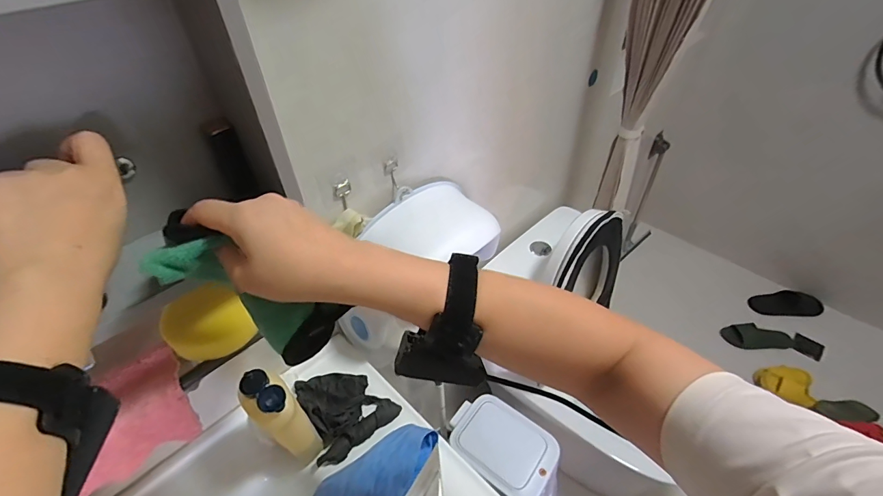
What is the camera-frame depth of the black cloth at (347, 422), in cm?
64.6
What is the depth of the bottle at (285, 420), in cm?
54.6
